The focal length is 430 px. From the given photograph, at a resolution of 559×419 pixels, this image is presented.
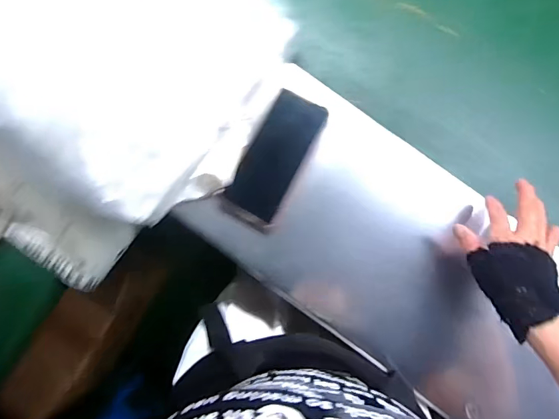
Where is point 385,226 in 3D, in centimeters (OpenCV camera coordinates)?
(13.0, 2.1, 53.1)

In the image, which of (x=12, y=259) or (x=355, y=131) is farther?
(x=12, y=259)

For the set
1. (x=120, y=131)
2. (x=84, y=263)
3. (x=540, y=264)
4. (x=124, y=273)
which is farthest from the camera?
(x=124, y=273)

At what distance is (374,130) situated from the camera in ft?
1.743

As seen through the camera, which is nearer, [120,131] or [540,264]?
[540,264]

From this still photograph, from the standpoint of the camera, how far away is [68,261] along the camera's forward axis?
0.606 meters

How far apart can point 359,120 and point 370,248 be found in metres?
0.158

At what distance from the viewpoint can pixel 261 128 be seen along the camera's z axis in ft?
1.730

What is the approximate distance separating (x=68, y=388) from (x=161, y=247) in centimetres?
37.4

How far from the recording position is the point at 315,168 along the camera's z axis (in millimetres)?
524

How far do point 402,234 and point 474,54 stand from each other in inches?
10.20

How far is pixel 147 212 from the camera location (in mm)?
517

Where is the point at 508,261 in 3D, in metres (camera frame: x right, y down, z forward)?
(0.221, 0.051, 0.420)

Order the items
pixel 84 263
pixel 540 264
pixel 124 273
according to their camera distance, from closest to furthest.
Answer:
pixel 540 264 < pixel 84 263 < pixel 124 273

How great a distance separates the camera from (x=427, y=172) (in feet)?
1.723

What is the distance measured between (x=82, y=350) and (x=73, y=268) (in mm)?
458

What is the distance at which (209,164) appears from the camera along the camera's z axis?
20.25 inches

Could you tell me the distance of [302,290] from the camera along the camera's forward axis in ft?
1.728

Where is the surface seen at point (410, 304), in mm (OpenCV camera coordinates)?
(162, 118, 536)

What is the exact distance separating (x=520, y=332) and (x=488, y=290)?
0.047 meters

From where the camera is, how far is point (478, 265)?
17.56 inches

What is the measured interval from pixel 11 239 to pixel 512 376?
71.3 cm

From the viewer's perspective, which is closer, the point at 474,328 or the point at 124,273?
the point at 474,328
